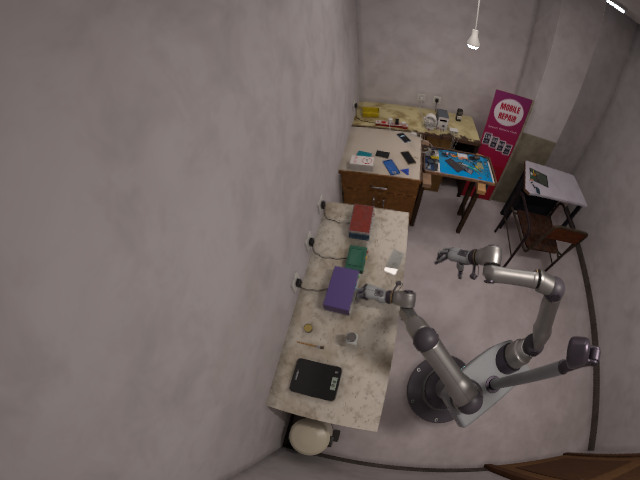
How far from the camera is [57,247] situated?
22.2cm

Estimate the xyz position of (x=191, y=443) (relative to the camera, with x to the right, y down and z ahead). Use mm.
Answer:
(-348, 552, 518)

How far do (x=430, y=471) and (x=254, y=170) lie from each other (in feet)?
6.926

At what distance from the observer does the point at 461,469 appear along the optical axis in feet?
4.064

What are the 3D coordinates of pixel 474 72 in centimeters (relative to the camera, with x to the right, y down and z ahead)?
(144.7, -156.9, 186.9)

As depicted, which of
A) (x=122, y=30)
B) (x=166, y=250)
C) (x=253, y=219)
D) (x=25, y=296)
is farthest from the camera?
(x=253, y=219)

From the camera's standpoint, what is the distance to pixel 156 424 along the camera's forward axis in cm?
40.2

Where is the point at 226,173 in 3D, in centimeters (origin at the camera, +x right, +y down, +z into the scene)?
(-22.2, -15.8, 59.6)

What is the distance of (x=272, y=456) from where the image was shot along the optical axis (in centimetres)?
119.5

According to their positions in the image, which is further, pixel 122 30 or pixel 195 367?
pixel 195 367

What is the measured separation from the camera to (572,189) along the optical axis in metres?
1.654

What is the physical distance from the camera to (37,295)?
0.628 feet

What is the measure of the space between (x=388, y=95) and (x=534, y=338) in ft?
8.053

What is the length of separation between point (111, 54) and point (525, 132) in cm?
275.7

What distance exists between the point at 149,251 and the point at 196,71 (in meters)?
0.351

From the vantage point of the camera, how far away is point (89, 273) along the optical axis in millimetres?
277

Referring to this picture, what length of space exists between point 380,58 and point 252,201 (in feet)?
7.226

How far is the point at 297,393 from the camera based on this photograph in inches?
43.31

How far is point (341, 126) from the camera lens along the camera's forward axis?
5.983 feet

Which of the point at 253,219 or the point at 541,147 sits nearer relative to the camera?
the point at 253,219

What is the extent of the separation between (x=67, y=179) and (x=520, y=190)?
275.1 cm

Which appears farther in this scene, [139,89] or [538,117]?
[538,117]

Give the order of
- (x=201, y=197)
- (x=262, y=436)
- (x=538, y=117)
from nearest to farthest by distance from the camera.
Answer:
(x=201, y=197)
(x=262, y=436)
(x=538, y=117)
